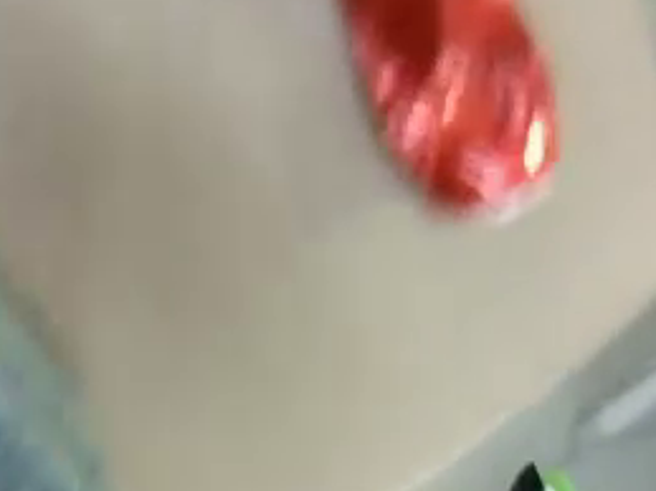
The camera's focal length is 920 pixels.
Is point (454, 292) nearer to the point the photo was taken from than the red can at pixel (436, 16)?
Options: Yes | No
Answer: No
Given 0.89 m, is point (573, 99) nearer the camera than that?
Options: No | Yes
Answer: Yes
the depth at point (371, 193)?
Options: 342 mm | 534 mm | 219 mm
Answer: 342 mm
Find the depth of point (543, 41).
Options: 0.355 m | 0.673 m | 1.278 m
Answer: 0.355 m
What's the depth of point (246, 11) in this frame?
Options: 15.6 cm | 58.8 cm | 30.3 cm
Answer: 30.3 cm
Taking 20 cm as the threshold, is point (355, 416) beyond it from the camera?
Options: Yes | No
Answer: Yes
